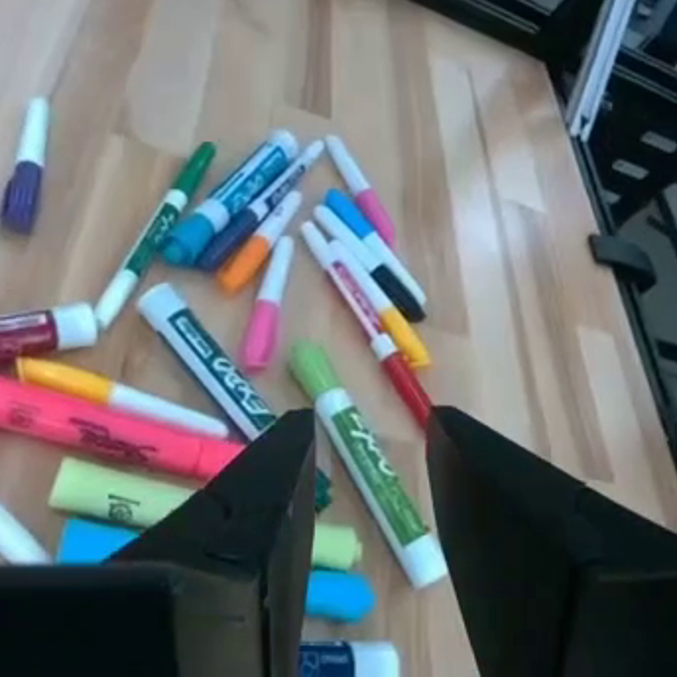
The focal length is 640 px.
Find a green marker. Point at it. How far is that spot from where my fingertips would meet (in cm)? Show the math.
Where the fingertips would meet: at (378, 440), depth ≈ 11.0 cm
Green marker: at (363, 459), depth ≈ 28.5 cm
Ahead = object depth - fingertip depth = 28.5 - 11.0 = 17.5 cm
Right of the fingertips ≈ 1.0 cm
Down from the fingertips ≈ 3.9 cm
Distance = sqrt(ahead^2 + right^2 + down^2) = sqrt(17.5^2 + 1.0^2 + 3.9^2) = 18.0 cm
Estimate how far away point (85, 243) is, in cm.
30.3
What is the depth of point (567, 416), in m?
0.375
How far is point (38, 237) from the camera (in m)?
0.294
